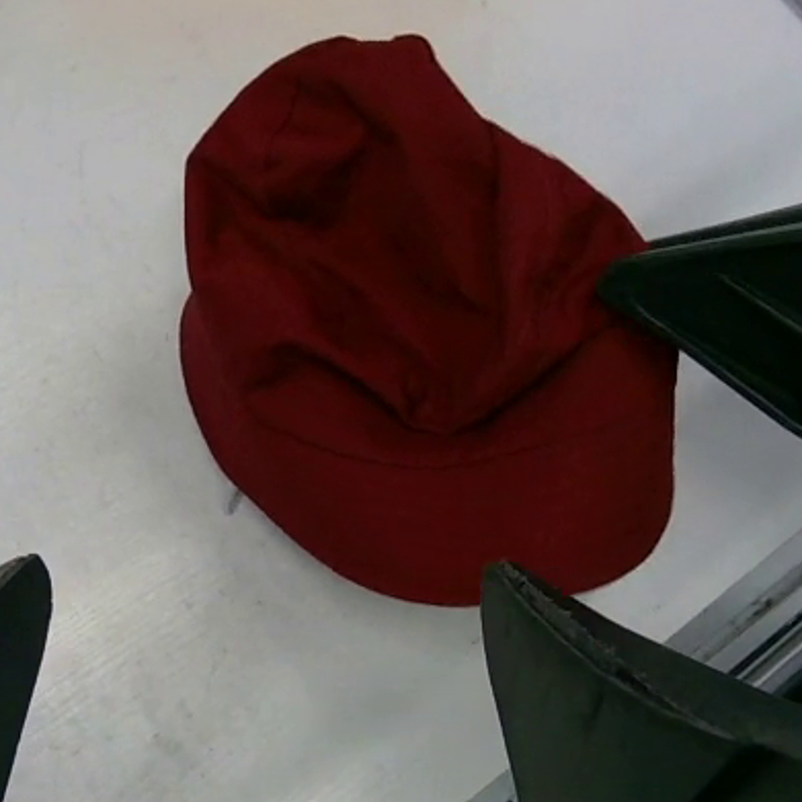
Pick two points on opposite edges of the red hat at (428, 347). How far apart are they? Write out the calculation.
Real size ≈ 21.0 cm
Opposite edges: (428, 42), (428, 604)
Size in pixels = 604 - 42 = 562 px
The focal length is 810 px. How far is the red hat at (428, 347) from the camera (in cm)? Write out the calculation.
Distance from the camera = focal length × real size / size in pixels = 810 × 21.0 / 562 = 30.3 cm
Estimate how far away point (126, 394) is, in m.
0.40
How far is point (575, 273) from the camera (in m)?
0.28
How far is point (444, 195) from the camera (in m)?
0.28
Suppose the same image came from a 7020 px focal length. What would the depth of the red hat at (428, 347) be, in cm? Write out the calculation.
Distance from the camera = focal length × real size / size in pixels = 7020 × 21.0 / 562 = 262.3 cm
